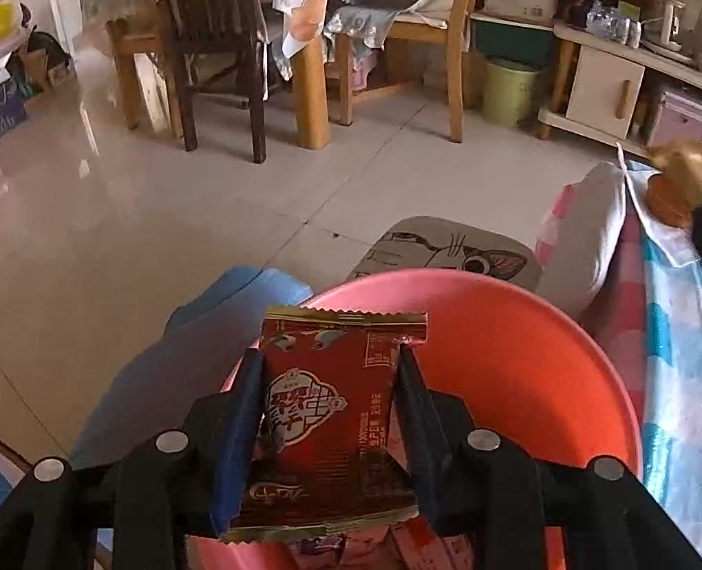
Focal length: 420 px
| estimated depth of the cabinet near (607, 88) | 112 cm. |
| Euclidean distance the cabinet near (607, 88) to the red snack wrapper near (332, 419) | 151 cm. |
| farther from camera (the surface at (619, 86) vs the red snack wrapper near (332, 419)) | The surface at (619, 86). |
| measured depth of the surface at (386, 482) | 9 cm. |
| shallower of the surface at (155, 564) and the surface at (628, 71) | The surface at (155, 564). |
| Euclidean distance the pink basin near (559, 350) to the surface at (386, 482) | 18 cm. |
